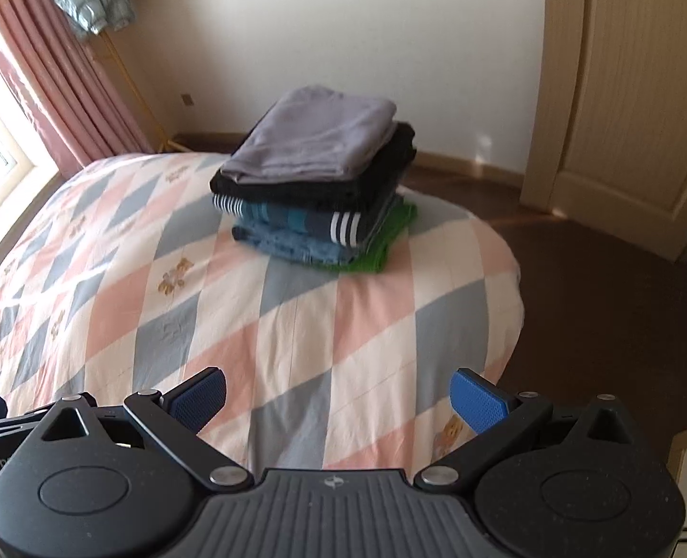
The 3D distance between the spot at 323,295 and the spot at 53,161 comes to 1.98 meters.
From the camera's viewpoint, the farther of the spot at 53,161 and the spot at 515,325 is the spot at 53,161.
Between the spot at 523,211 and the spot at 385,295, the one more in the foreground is the spot at 385,295.
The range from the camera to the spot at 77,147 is 1.39 meters.
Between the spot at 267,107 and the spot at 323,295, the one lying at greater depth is the spot at 267,107.
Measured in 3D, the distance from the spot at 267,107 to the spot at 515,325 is 1.61 meters.
